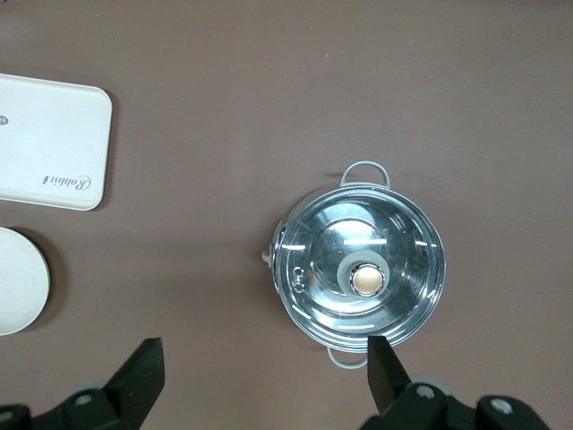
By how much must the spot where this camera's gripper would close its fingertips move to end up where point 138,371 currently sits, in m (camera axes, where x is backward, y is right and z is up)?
(0.040, -0.044, 0.004)

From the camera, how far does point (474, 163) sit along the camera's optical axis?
609 millimetres

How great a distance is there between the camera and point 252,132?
613 mm

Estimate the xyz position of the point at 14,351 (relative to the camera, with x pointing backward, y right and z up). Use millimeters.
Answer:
(-649, -518, -255)

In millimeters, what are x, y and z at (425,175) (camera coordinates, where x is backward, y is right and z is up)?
(-613, 243, 73)

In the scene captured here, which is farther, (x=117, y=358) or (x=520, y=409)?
(x=117, y=358)

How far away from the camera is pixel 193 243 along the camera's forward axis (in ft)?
2.063

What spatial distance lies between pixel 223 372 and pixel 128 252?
0.284 meters

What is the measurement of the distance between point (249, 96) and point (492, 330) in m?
0.611

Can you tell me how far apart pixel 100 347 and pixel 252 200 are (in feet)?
1.306

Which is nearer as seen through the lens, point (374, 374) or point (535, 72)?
point (374, 374)

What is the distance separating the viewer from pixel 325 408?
0.645m

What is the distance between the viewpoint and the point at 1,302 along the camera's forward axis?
628mm

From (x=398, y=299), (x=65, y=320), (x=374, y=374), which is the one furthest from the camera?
(x=65, y=320)

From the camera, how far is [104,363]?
0.647 metres

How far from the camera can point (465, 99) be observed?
60.2 centimetres

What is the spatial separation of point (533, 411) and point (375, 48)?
0.619 meters

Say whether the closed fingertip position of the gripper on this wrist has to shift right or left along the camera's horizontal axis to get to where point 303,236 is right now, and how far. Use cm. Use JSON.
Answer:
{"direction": "right", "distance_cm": 3.3}

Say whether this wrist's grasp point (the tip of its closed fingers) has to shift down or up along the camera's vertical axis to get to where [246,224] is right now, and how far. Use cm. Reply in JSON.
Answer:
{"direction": "up", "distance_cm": 4.5}

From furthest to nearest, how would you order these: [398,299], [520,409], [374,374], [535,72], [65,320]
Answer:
[65,320]
[535,72]
[398,299]
[374,374]
[520,409]

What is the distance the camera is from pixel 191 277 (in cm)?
63.3

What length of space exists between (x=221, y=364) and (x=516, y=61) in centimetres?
75.4

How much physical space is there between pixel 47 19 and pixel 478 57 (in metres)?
0.760

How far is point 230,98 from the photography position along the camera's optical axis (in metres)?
0.610

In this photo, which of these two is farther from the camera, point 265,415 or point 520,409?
point 265,415

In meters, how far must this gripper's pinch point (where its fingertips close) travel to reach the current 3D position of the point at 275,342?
0.505

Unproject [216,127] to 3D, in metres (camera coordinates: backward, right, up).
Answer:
(-0.614, -0.129, 0.157)
